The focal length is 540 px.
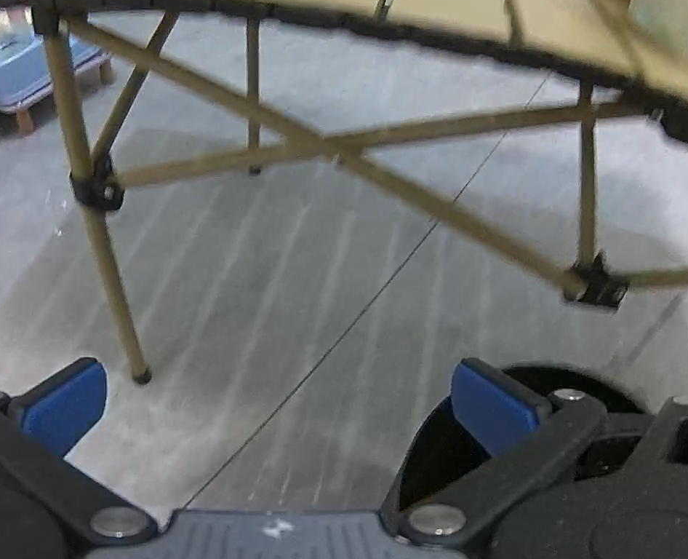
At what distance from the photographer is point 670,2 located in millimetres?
212

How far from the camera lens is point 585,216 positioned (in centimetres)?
40.0

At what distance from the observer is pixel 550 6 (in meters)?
0.24

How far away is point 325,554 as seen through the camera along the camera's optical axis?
58 mm

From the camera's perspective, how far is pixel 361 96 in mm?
1109

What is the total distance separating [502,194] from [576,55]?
2.471 ft

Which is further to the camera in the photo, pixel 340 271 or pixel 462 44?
pixel 340 271

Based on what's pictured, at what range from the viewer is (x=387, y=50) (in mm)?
1270

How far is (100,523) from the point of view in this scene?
5.9cm

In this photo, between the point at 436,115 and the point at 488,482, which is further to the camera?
the point at 436,115

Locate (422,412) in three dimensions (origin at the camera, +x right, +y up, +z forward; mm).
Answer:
(97, -162, 648)

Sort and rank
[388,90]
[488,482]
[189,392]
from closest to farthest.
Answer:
[488,482] → [189,392] → [388,90]

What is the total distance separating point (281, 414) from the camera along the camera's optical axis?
62.9 cm

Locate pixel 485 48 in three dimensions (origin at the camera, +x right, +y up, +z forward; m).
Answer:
(0.061, 0.094, 0.207)

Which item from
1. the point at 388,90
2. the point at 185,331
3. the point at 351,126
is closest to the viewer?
the point at 185,331

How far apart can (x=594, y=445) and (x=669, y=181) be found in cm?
117.2

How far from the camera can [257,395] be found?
64.1cm

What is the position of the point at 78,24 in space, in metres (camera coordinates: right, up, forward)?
(-0.164, 0.158, 0.284)

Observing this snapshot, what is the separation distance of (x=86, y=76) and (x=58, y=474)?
1253 millimetres

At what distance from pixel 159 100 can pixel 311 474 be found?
32.27 inches

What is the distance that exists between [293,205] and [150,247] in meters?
0.24

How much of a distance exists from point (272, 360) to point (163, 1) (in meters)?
0.51

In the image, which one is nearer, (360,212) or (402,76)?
(360,212)
